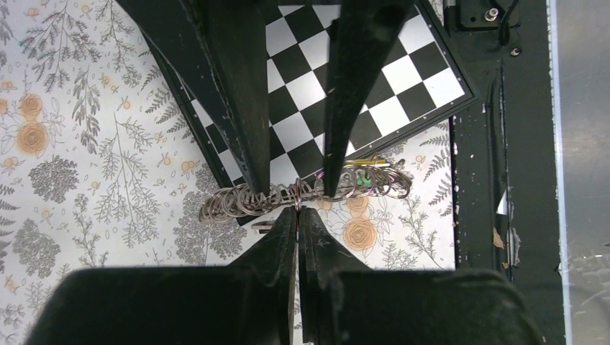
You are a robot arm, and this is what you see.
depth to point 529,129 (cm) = 37
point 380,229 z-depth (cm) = 37
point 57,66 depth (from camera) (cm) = 39
